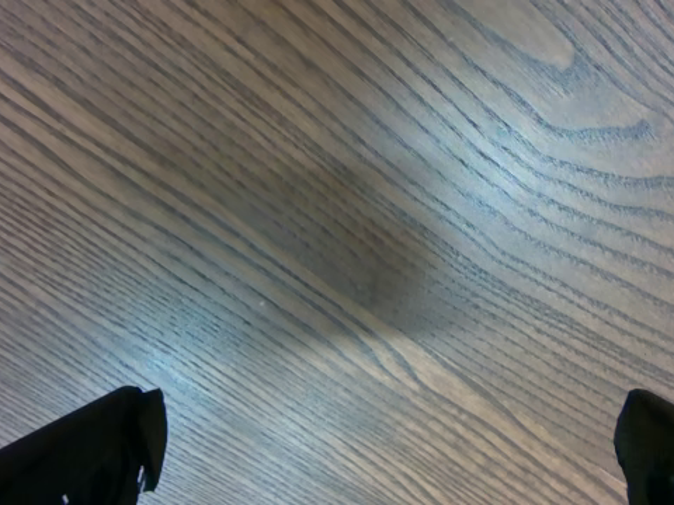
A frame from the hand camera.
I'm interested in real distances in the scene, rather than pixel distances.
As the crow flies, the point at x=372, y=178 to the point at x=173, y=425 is 136 mm.
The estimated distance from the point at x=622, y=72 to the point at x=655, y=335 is 111 mm.
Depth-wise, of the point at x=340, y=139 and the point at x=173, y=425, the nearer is the point at x=340, y=139.
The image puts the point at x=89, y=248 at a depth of 184 mm.
